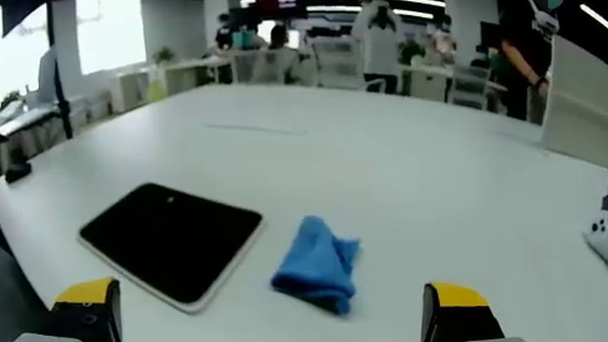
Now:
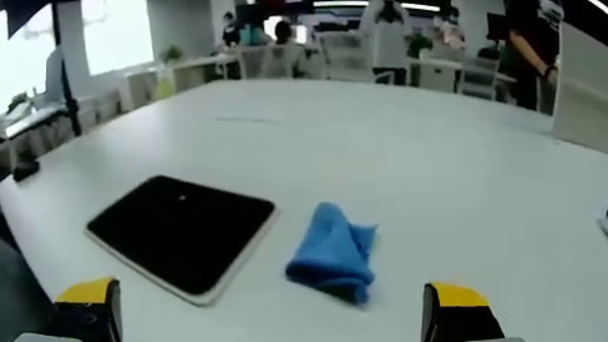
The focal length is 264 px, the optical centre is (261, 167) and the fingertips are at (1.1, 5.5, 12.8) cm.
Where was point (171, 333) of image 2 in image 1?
[164, 340]
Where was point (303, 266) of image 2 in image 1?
[288, 278]
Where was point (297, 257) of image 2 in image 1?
[282, 269]
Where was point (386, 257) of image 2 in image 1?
[369, 269]
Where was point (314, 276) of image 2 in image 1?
[298, 288]
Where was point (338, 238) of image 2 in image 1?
[322, 251]
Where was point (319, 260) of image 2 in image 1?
[303, 273]
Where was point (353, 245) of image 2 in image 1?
[336, 258]
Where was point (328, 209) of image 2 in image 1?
[313, 222]
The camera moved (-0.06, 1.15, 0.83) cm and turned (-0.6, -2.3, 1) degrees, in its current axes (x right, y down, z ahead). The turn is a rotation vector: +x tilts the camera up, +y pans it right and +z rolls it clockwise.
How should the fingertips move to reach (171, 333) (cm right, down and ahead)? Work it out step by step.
Match in image 1: (164, 340)
Lens distortion: too large to triangulate
Depth: about 17.9 cm
Right of the camera: about -7.5 cm
Down from the camera: about 13.9 cm
Offset = (right, down, depth) - fingertips = (-7.5, 13.9, 17.9) - (1.1, 5.5, 12.8) = (-8.6, 8.4, 5.1) cm
Would the fingertips close on that exact spot? no
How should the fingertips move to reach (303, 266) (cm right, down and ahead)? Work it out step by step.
Match in image 1: (288, 278)
Lens distortion: small
With the camera's turn undone = (288, 278) rotated by (0.6, 2.3, -1) degrees = (301, 275)
Parallax in y = 275 - 266 = 9 px, too small to triangulate
Depth: about 21.7 cm
Right of the camera: about 3.6 cm
Down from the camera: about 8.6 cm
Offset = (right, down, depth) - fingertips = (3.6, 8.6, 21.7) - (1.1, 5.5, 12.8) = (2.5, 3.1, 8.9) cm
Would the fingertips close on that exact spot? no
